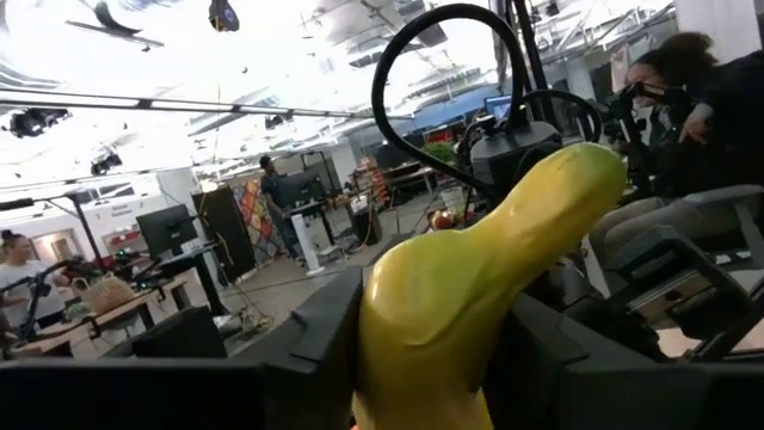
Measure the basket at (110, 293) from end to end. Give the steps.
Physical size ≈ 34.4 cm
Edges: (87, 304), (126, 284)
Size in pixels = √((126 - 87)² + (304 - 284)²) = 44 px
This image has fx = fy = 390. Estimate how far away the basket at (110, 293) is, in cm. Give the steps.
Distance from the camera = focal length · physical size / size in pixels = 390 · 34.4 / 44 = 304.9 cm
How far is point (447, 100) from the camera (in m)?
5.280
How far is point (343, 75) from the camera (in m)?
5.385
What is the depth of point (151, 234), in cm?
368.3
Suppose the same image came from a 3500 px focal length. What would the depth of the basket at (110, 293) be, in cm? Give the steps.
Distance from the camera = focal length · physical size / size in pixels = 3500 · 34.4 / 44 = 2736.4 cm
